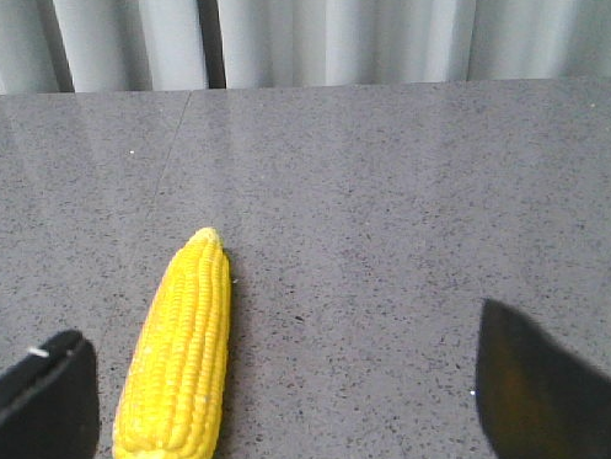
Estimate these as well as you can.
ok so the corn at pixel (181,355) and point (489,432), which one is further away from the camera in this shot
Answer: the corn at pixel (181,355)
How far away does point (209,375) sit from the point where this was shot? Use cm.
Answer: 30.9 cm
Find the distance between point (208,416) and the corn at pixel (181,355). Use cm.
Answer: 3.4 cm
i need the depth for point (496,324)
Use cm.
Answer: 11.2 cm
